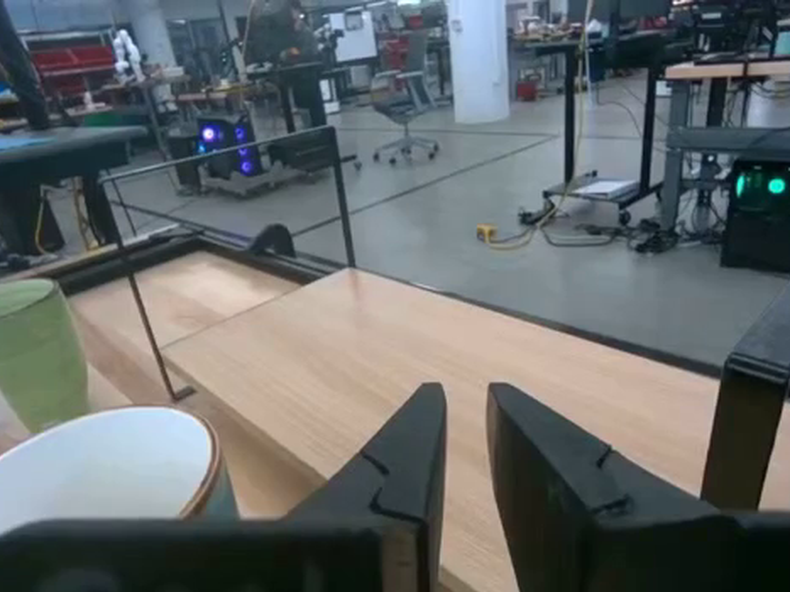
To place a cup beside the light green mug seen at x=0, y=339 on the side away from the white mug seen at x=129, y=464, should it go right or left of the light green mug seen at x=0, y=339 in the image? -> Left
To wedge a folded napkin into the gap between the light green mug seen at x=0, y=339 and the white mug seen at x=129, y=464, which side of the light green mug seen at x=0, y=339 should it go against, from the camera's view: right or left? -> Right
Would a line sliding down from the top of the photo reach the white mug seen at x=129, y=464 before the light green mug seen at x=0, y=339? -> No
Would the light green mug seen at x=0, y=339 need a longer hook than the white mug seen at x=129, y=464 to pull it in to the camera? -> Yes
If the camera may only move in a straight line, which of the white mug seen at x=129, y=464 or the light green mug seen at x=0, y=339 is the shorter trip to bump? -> The white mug
